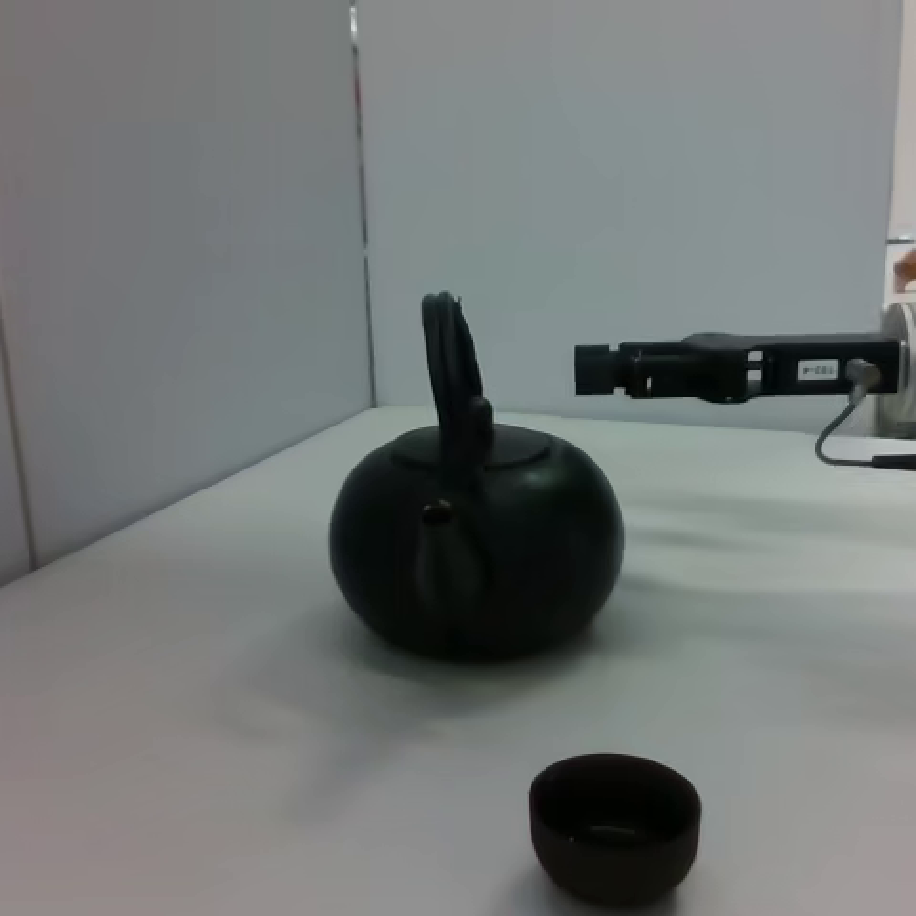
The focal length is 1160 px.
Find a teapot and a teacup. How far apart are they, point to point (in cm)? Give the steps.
Teapot: pixel (478, 537), depth ≈ 47.1 cm
Teacup: pixel (613, 825), depth ≈ 37.1 cm
Difference across the image ≈ 9.3 cm
Depth difference = 47.1 − 37.1 = 10.0 cm
Total distance = √(difference across the image² + depth difference²) = √(9.3² + 10.0²) = 13.7 cm
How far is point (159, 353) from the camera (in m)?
0.721
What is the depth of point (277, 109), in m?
0.817
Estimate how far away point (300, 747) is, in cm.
44.2
